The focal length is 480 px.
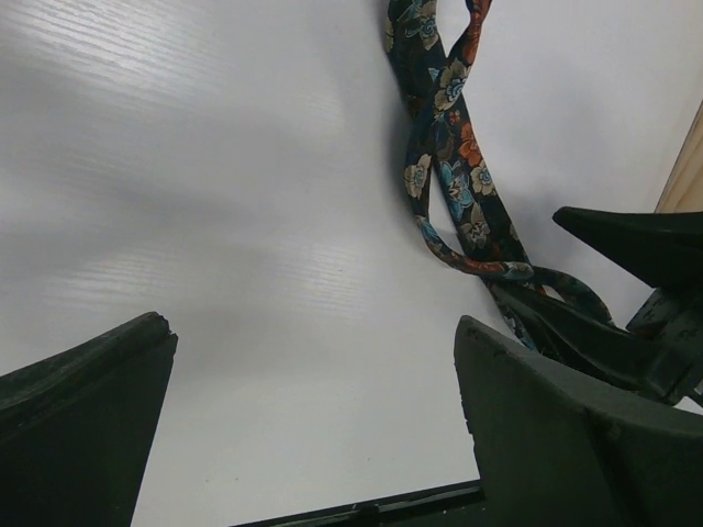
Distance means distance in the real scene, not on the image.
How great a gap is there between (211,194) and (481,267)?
16.7 centimetres

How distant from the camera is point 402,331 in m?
0.30

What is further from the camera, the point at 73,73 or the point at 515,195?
the point at 515,195

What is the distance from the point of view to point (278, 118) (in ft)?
0.71

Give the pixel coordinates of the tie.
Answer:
(453, 165)

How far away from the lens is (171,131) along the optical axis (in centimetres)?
19.2

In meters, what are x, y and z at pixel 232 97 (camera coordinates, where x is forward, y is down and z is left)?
(0.201, -0.071, 0.051)

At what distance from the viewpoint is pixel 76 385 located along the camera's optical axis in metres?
0.09

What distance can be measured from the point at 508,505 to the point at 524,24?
0.875 feet

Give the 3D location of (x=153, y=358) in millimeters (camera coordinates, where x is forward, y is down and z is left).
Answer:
(129, 26, 55)

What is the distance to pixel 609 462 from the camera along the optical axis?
0.219ft

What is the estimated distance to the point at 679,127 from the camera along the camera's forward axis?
411 mm

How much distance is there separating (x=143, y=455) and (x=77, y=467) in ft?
0.11

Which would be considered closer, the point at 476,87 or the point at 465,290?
the point at 476,87

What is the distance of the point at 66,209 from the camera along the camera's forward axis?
0.18 m

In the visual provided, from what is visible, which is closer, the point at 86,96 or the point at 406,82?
the point at 86,96

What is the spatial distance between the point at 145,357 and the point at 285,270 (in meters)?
0.12

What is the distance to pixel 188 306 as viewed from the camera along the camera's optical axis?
220 mm
